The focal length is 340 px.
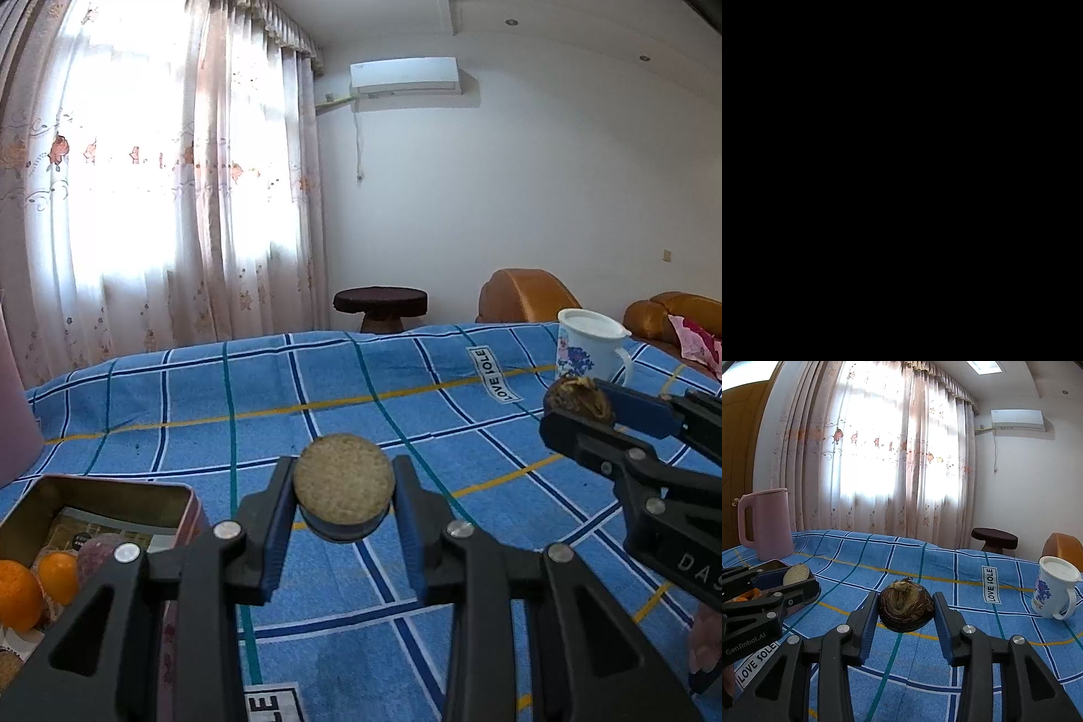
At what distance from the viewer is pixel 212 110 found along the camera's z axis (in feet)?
3.696

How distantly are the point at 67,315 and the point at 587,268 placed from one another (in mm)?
2999

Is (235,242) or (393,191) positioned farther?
(393,191)

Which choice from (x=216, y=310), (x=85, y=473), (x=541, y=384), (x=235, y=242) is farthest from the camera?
(x=235, y=242)

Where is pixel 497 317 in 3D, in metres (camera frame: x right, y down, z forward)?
(0.686, -0.223, 1.598)

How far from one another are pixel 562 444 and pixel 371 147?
2.660 metres

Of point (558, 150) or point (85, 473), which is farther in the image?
point (558, 150)

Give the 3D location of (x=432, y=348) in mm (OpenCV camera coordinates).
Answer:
(86, -16, 409)

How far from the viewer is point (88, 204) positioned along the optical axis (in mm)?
722

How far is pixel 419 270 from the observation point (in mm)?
2443

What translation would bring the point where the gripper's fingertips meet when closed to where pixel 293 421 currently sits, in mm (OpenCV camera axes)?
(-61, 18, 203)

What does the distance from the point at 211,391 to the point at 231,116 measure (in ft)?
5.413

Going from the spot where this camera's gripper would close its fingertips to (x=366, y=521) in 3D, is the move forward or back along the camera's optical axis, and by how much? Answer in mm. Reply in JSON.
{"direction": "back", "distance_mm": 34}

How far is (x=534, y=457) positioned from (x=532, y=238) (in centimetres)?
242.0

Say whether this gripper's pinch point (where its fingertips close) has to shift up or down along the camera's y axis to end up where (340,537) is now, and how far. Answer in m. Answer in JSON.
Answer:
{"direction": "down", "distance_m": 0.018}

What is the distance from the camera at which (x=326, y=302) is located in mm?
2500

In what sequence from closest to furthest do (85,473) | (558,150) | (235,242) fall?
(85,473), (235,242), (558,150)

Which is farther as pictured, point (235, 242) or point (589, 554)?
point (235, 242)

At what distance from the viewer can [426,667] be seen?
0.110 metres

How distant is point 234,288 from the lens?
60.86 inches

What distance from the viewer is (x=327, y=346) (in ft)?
1.294

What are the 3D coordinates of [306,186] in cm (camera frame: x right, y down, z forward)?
(-36.0, -121.4, 211.8)

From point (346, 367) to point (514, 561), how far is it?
1.065 ft

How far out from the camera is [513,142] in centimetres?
194.2

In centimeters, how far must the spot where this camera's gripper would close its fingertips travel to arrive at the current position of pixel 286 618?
9.9

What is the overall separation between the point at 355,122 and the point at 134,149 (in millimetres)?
1864

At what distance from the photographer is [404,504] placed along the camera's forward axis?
0.295 ft
